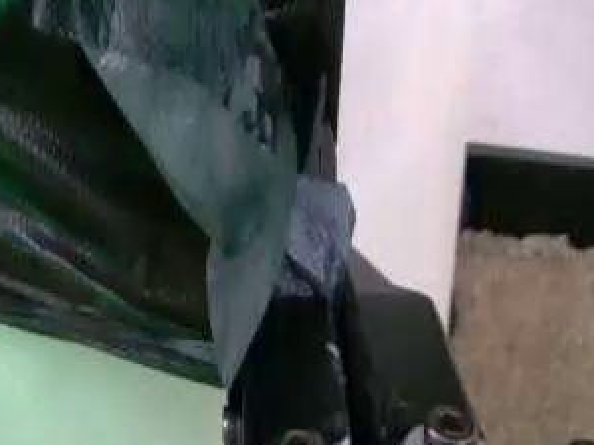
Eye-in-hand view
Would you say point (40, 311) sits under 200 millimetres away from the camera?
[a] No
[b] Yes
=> b
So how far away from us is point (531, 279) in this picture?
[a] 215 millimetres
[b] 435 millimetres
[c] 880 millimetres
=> b
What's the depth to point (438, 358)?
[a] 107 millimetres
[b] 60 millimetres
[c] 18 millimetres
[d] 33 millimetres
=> a
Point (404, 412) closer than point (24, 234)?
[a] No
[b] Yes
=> b
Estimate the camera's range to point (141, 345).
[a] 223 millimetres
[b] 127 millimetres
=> b
